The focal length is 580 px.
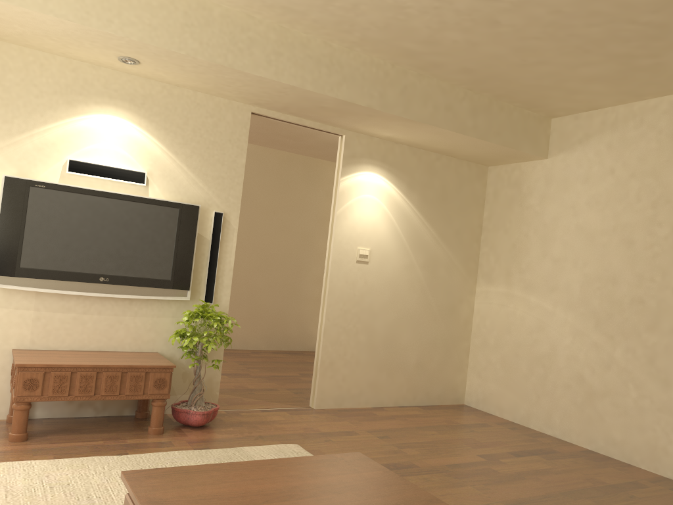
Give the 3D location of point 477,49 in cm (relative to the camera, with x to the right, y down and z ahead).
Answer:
(103, -148, 425)

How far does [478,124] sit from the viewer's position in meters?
5.23

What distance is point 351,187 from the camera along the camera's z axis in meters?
5.48

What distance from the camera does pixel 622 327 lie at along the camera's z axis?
4.86m

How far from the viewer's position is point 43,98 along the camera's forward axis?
4.14m

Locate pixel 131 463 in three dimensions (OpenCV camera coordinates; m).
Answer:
(-1.23, 1.27, 3.51)

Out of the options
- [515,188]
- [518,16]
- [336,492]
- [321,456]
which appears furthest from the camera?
[515,188]

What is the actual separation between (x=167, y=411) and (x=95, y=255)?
1.38 metres

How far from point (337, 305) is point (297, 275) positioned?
11.4ft

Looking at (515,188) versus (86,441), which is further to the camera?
(515,188)

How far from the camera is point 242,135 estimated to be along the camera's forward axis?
16.1 feet

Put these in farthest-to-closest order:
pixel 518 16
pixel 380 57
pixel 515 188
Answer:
1. pixel 515 188
2. pixel 380 57
3. pixel 518 16

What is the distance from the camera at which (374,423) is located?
507 centimetres

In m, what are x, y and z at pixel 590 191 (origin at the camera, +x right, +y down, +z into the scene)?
(2.30, -0.56, 5.27)

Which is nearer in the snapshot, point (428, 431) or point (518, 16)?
point (518, 16)

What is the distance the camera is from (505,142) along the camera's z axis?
5.41m

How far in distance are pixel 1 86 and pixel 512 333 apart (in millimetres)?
4875

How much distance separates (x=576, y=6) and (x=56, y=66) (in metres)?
3.51

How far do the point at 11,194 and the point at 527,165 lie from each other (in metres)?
4.62

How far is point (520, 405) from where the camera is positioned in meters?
5.67

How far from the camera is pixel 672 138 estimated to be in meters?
4.68

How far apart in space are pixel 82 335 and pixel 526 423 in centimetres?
405

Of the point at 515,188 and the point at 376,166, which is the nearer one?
the point at 376,166
